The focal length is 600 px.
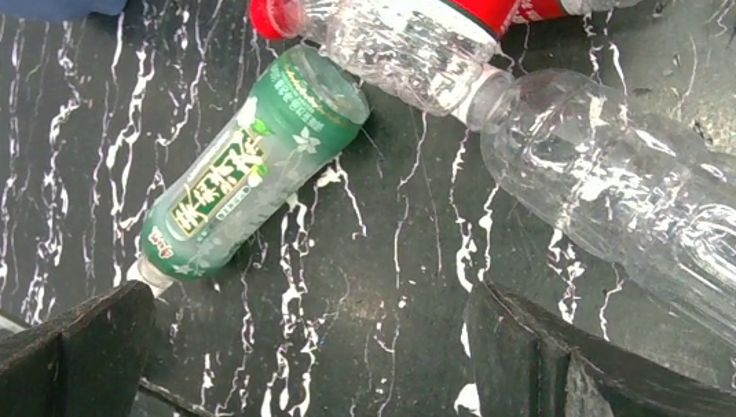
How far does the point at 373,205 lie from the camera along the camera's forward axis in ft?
1.21

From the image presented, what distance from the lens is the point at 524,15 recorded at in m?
0.28

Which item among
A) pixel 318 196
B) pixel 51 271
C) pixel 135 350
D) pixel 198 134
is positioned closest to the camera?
pixel 135 350

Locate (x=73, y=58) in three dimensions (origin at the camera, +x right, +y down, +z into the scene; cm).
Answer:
(-28.7, -14.6, 56.9)

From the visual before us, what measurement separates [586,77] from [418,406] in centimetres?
20.1

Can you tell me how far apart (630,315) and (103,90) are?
473 millimetres

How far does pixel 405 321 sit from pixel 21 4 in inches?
15.52

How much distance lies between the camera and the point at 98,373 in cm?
11.2

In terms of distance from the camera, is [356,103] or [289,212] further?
[289,212]

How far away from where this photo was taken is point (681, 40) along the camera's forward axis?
0.917ft

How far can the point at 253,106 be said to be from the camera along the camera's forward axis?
1.121 feet

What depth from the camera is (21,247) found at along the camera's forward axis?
619mm

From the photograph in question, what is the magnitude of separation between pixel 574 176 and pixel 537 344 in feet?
0.53

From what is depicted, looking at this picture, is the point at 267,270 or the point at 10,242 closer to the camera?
the point at 267,270

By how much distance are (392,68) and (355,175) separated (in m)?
0.16

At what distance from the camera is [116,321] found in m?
0.12

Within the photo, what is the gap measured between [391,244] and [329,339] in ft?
0.26

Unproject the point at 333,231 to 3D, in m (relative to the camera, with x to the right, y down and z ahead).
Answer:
(-0.023, 0.015, 0.387)

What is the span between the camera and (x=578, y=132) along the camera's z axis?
0.25m

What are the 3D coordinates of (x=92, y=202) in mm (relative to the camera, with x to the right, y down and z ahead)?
(-258, -5, 545)

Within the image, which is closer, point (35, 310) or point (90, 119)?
point (90, 119)

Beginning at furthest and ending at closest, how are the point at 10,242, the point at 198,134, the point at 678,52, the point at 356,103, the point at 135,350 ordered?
the point at 10,242 → the point at 198,134 → the point at 356,103 → the point at 678,52 → the point at 135,350

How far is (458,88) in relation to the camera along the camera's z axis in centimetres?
23.0
